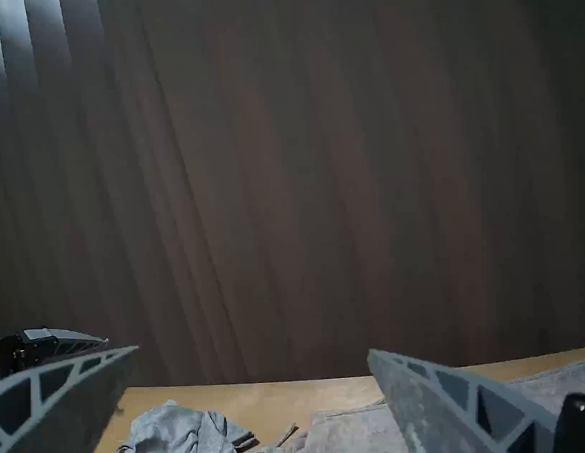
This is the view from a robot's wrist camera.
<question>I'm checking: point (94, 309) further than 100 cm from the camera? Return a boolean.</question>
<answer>True</answer>
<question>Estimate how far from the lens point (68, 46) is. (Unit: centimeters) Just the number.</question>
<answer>118.1</answer>
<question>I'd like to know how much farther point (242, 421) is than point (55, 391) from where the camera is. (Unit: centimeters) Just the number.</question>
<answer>37.1</answer>
